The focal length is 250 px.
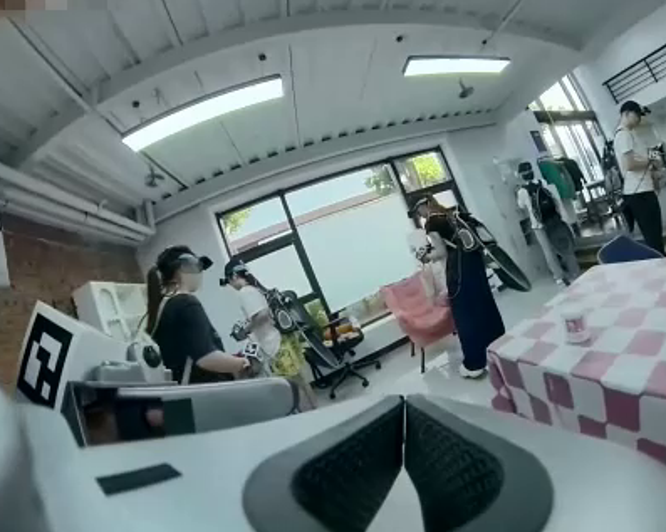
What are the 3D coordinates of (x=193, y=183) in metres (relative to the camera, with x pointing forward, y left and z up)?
(3.193, 1.827, 1.036)

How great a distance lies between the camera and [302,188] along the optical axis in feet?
11.981

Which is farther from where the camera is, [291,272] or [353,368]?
[291,272]

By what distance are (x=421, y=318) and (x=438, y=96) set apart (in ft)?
9.489

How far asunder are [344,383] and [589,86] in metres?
8.611

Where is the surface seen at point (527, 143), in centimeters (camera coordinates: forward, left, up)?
(348.0, -342.4, 235.9)

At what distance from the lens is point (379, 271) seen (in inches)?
141.77

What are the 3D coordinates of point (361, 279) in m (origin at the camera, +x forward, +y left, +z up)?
(3.579, -0.395, -0.189)

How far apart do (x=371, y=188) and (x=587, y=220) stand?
157.59 inches

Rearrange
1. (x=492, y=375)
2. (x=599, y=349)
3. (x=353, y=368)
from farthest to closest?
(x=353, y=368), (x=492, y=375), (x=599, y=349)

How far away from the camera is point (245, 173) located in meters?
3.257

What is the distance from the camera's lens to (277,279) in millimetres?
3567

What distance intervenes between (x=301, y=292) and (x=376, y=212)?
5.184 ft

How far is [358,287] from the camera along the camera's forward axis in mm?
3568

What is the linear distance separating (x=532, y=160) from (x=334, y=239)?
12.577 ft

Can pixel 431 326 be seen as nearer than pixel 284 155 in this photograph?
Yes

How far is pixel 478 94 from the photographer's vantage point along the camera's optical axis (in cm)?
287.5

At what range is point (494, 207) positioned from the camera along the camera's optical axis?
3.055 metres

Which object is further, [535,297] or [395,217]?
[395,217]

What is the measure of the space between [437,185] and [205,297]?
3.693 meters

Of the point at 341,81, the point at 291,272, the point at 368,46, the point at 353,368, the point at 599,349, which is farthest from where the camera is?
the point at 291,272

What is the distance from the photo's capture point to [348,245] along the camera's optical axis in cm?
361.3

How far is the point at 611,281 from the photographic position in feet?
1.492
